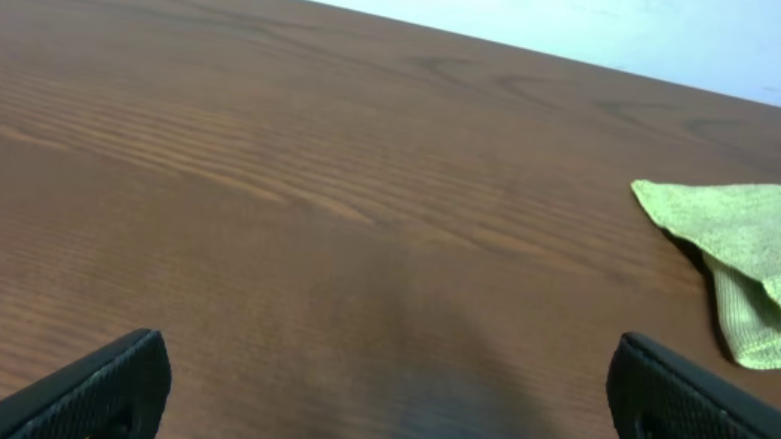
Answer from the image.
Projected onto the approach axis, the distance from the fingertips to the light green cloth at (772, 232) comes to two hundred fifty-eight millimetres.
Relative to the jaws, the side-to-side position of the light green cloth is three hundred twelve millimetres right.
